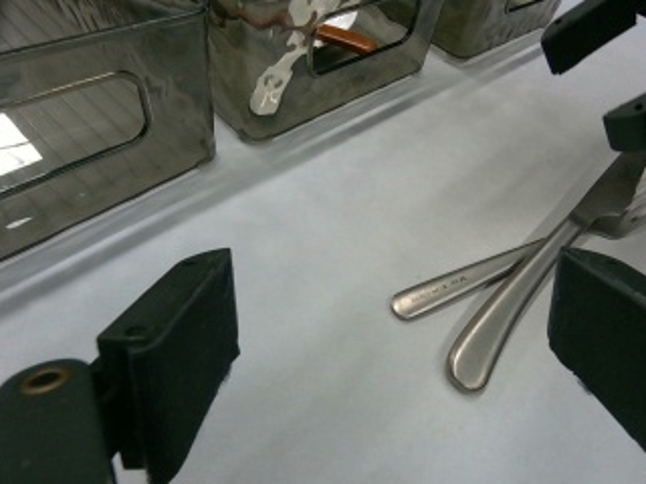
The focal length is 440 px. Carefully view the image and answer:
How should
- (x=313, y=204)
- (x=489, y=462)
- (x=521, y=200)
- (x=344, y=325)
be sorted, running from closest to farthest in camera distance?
(x=489, y=462) → (x=344, y=325) → (x=313, y=204) → (x=521, y=200)

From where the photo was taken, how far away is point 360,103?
0.886ft

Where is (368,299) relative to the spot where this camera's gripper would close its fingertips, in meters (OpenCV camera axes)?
(0.001, 0.017, 0.075)

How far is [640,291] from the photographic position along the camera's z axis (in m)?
0.07

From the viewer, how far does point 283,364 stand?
166 millimetres

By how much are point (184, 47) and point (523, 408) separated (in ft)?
0.62

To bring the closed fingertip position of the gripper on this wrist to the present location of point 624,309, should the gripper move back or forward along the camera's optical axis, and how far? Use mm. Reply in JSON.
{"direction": "back", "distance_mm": 39}

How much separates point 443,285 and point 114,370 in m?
0.15

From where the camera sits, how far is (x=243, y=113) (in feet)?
0.73

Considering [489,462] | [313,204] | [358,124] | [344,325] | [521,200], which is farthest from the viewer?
[358,124]

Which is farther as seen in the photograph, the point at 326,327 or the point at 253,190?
the point at 253,190

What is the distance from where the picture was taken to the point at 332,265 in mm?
196

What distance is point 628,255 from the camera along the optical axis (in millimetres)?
223

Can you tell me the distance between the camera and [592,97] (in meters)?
0.32

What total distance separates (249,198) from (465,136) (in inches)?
5.58

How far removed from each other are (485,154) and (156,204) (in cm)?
18.5

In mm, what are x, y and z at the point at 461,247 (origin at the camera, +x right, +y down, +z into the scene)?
(68, 3, 212)

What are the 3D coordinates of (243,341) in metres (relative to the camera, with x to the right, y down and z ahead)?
(-0.030, 0.038, 0.170)

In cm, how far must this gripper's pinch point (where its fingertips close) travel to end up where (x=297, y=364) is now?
7.3

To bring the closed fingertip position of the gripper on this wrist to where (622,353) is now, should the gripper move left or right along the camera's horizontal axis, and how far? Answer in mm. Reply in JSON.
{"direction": "right", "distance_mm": 35}

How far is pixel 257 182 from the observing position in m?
0.22

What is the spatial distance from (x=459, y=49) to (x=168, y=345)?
0.31 m

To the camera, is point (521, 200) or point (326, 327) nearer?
point (326, 327)

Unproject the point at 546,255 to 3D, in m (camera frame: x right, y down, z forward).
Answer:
(0.110, 0.006, 0.207)

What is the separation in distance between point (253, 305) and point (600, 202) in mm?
189

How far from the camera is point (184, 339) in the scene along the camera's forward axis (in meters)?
0.07
